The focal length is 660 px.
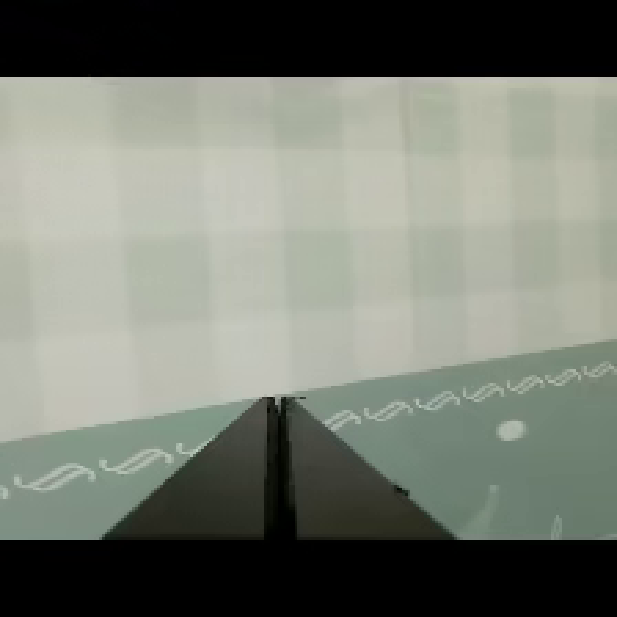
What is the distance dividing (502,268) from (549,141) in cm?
8.8

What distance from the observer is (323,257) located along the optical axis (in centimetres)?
33.2

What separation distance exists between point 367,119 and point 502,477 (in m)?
0.22

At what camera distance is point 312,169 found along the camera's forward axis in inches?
12.88

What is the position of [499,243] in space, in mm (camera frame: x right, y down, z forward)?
(125, -44, 389)

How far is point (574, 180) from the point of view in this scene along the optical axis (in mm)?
418

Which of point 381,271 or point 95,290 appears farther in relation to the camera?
point 381,271

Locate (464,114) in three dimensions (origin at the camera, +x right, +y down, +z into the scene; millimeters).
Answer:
(100, -116, 373)

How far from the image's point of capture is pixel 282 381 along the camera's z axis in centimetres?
32.3

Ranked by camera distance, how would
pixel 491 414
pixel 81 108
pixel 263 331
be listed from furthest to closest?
pixel 491 414 > pixel 263 331 > pixel 81 108

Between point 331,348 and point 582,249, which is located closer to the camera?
point 331,348

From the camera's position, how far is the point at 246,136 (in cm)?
31.0

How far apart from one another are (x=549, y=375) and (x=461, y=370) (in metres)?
0.07

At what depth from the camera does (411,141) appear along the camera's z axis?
0.36 metres

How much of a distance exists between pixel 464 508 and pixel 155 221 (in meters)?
0.24

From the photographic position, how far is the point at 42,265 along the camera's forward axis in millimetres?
268

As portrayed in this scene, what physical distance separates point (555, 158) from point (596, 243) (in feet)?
0.21

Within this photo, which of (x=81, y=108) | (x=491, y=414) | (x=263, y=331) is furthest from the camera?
(x=491, y=414)

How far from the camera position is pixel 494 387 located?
39.1 centimetres

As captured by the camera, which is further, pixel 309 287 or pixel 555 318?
pixel 555 318

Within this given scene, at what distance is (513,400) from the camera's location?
1.311 ft

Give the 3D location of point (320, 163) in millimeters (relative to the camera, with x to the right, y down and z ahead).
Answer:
(17, -77, 329)

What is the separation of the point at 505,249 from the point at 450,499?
0.15 meters
